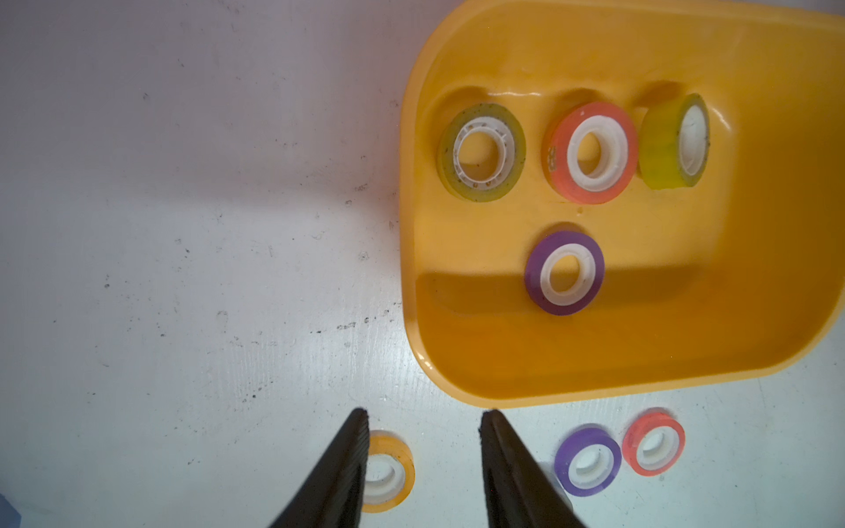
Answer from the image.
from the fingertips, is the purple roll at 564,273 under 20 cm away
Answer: Yes
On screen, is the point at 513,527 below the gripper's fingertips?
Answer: Yes.
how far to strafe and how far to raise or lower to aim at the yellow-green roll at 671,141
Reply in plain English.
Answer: Lining the jaws up with the yellow-green roll at 671,141 requires a translation of 14.6 cm to the right and 6.8 cm up.
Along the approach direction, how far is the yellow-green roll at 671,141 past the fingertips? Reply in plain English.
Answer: The approach-axis offset between the TCP and the yellow-green roll at 671,141 is 12.0 cm.
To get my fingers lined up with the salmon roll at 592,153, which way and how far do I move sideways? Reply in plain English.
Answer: The lateral offset of the salmon roll at 592,153 from the gripper fingertips is 10.6 cm to the right.
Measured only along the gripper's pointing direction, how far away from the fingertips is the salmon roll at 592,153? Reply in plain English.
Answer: Measured along the approach axis, the fingertips are short of the salmon roll at 592,153 by 13.1 cm.
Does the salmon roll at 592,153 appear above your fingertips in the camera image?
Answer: Yes.
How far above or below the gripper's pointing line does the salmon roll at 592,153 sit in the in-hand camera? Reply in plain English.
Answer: The gripper's vertical error to the salmon roll at 592,153, expressed in its own frame, is 6.1 cm up.
